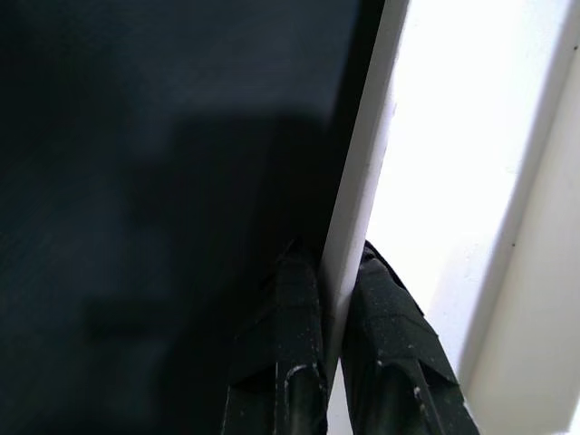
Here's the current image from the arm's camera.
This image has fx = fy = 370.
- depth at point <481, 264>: 0.140 m.
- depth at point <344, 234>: 0.072 m.
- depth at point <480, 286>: 0.144 m.
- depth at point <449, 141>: 0.127 m.
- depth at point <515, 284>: 0.140 m.
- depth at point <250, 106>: 0.108 m.
